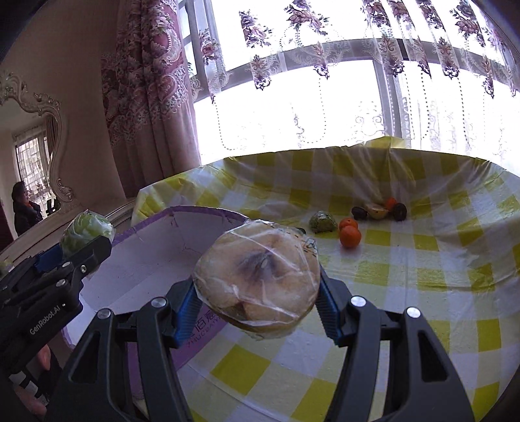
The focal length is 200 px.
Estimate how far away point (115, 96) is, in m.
0.681
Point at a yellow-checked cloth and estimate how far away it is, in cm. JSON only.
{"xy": [406, 275], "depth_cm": 25.5}
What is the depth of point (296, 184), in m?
0.551
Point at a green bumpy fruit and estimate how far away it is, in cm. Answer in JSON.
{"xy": [321, 222], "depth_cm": 43.0}
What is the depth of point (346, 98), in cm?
50.6
